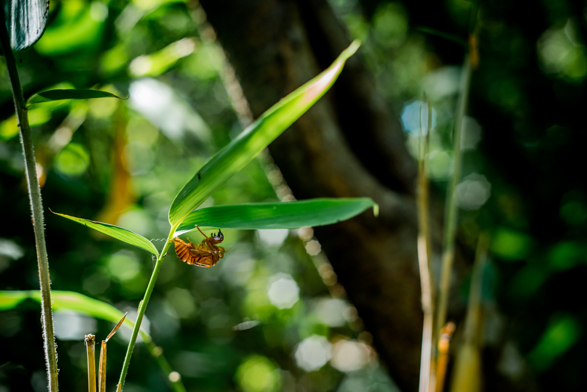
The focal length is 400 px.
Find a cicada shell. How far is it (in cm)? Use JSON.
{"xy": [200, 250], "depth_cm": 22.6}
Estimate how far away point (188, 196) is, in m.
0.164
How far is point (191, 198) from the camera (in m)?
0.164
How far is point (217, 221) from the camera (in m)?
0.175
